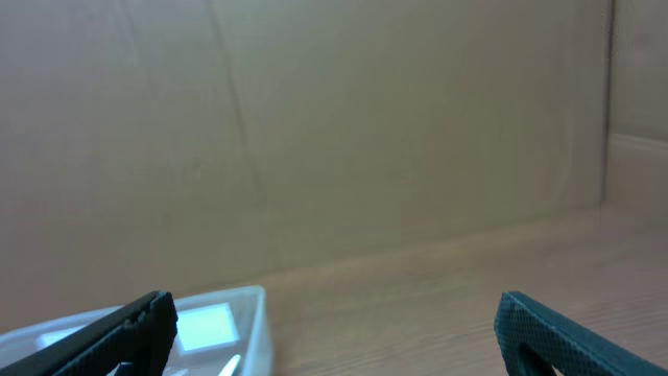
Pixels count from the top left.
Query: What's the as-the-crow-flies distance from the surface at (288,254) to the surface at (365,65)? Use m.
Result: 0.382 m
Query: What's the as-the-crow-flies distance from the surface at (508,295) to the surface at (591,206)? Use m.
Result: 0.745 m
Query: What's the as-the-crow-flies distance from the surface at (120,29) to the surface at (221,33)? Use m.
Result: 0.159 m
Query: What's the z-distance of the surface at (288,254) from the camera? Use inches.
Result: 26.5 in
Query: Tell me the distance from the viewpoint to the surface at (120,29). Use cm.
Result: 53.4 cm
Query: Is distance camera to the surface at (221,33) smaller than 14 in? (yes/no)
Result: No
